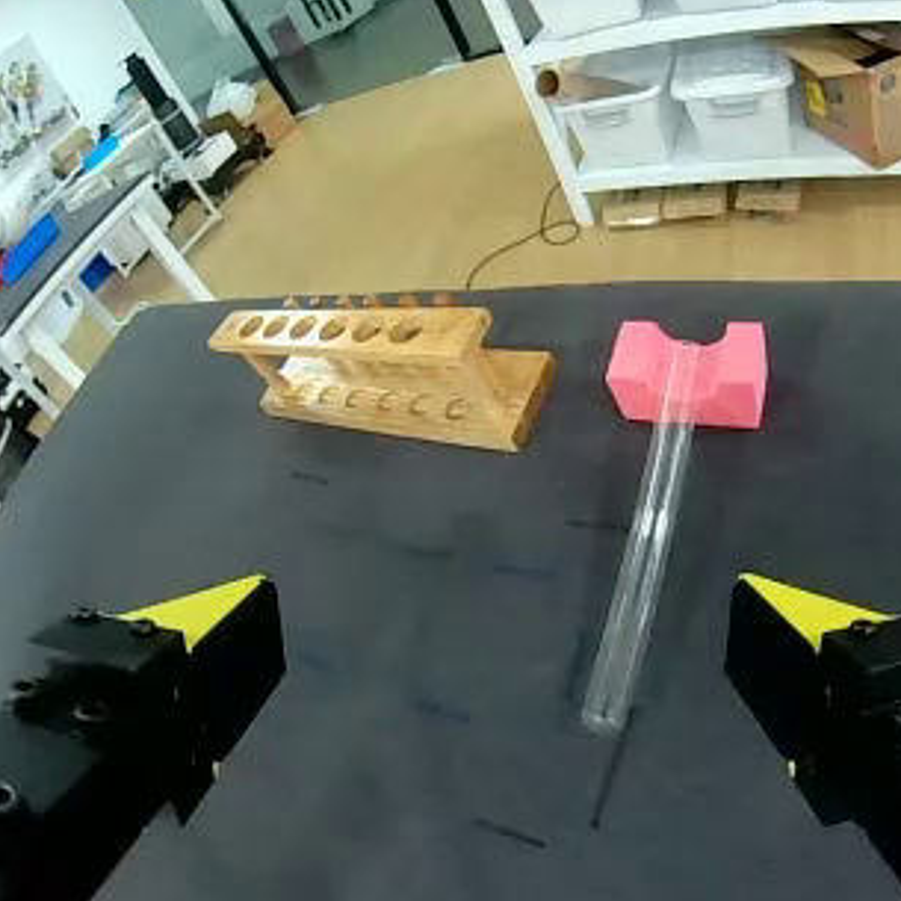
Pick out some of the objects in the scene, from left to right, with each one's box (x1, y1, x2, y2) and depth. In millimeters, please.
- wooden test tube rack: [210, 307, 555, 452], 419 mm
- white plastic storage bin: [558, 47, 679, 168], 1533 mm
- pink foam block: [606, 319, 768, 428], 302 mm
- white plastic storage bin: [671, 41, 795, 162], 1339 mm
- brown cardboard box: [733, 180, 801, 216], 1550 mm

